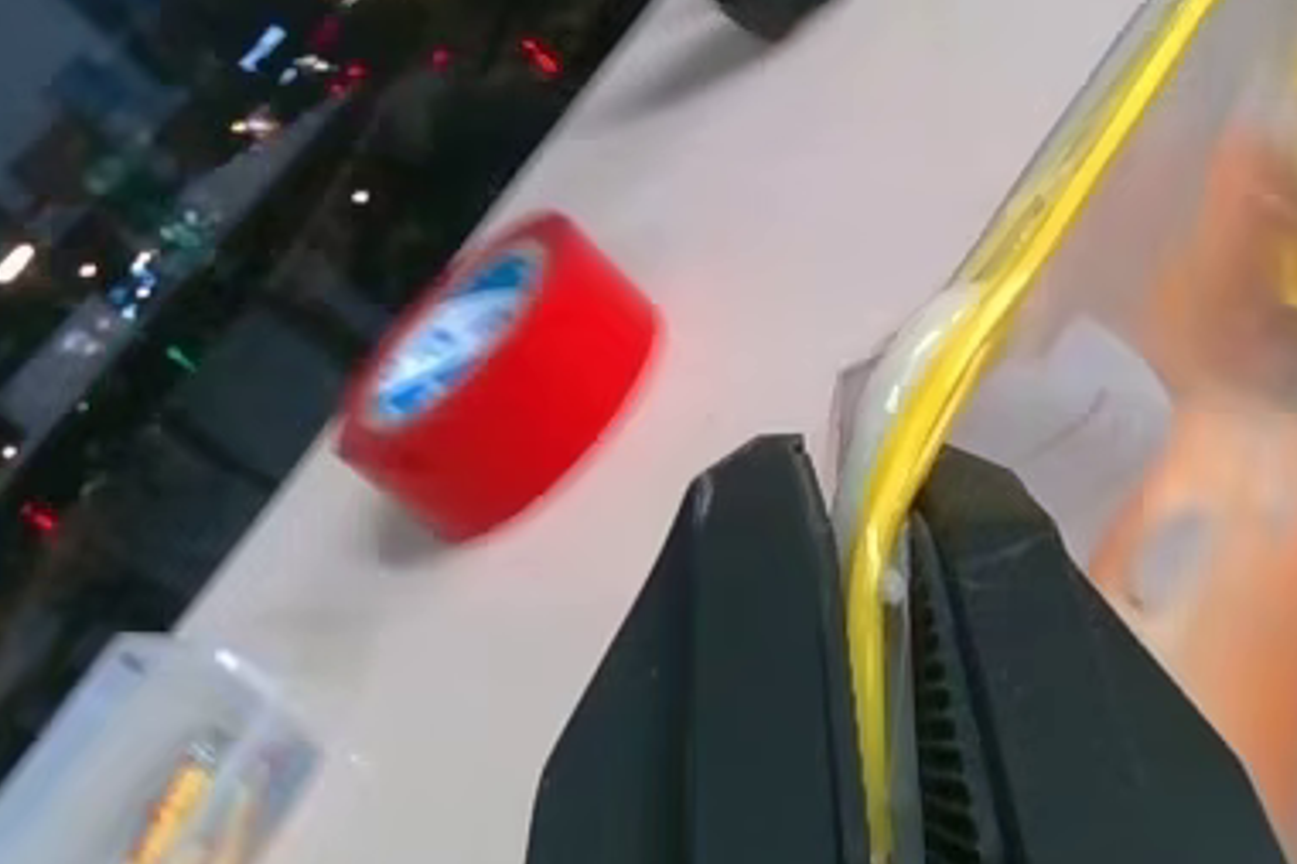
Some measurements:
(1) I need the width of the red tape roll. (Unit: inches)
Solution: Somewhere near 3.9 inches.
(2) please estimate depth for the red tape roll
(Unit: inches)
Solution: Its depth is about 15.9 inches.
